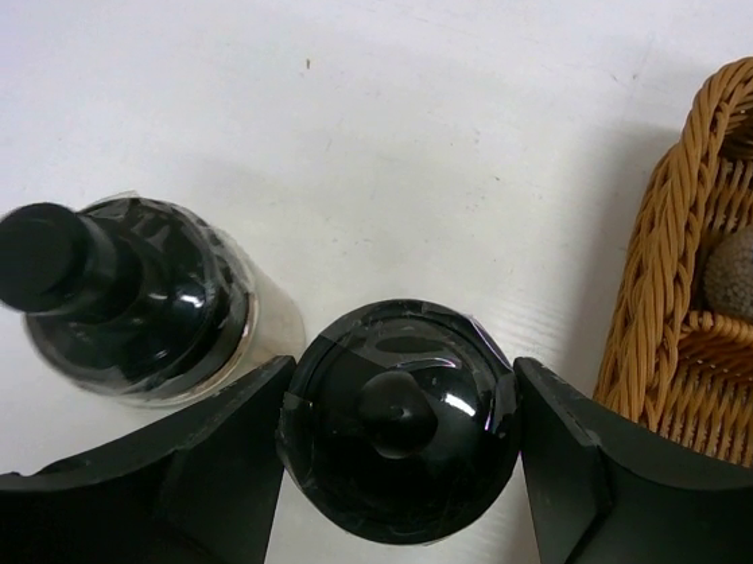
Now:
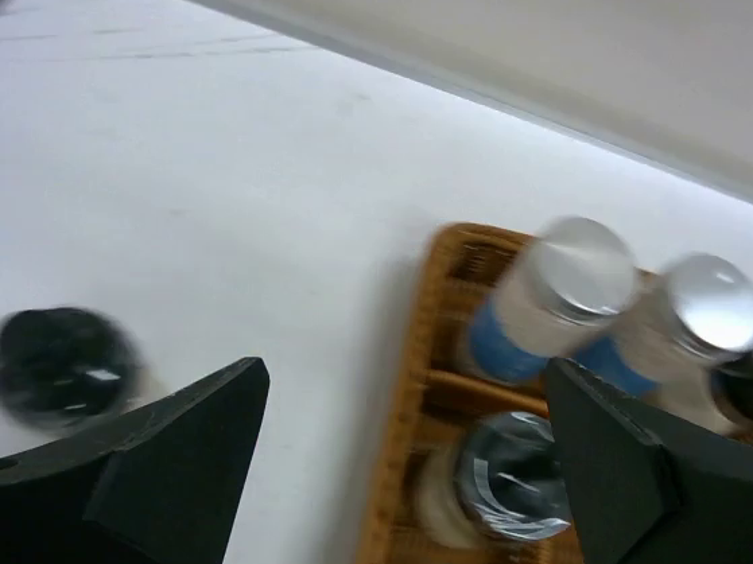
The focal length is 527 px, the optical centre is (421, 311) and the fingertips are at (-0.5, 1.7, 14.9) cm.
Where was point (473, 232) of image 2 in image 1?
out of view
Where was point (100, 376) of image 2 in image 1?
[188, 303]
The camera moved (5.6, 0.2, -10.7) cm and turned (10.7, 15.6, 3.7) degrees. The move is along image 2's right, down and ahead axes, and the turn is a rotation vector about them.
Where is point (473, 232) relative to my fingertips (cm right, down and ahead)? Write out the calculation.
Same point in image 1: out of view, so can't triangulate
Depth by eye ~ 37.8 cm
Right of the camera = (x - centre x) * depth / focal length = (473 - 421) * 37.8 / 527 = 3.7 cm
Down from the camera = (y - centre y) * depth / focal length = (232 - 311) * 37.8 / 527 = -5.7 cm
From the fingertips = (right, down, depth) - fingertips = (3.7, -5.7, 37.8) - (-0.5, 1.7, 14.9) = (4.2, -7.4, 22.9) cm
Between the fingers? no
